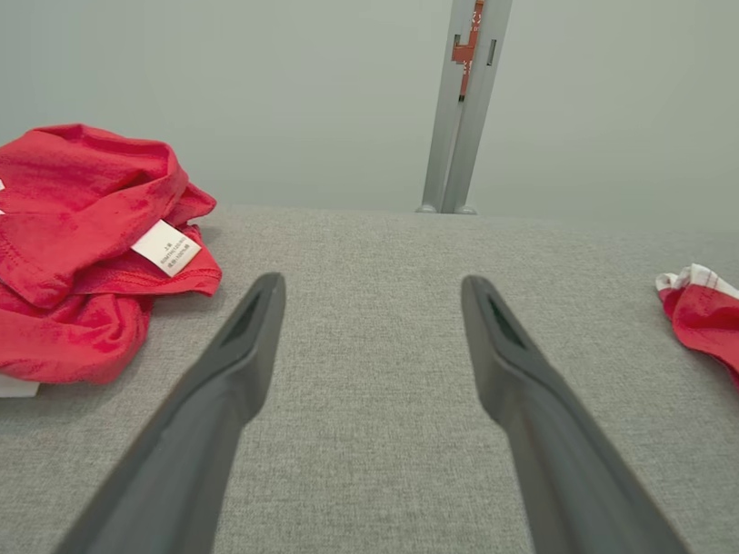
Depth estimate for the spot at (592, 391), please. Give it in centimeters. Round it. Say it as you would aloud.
twenty-five centimetres
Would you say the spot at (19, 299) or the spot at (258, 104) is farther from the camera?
the spot at (258, 104)
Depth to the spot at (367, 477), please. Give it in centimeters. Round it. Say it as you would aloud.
twenty centimetres
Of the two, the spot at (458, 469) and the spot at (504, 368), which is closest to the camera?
the spot at (504, 368)
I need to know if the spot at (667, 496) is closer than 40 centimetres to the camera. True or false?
true
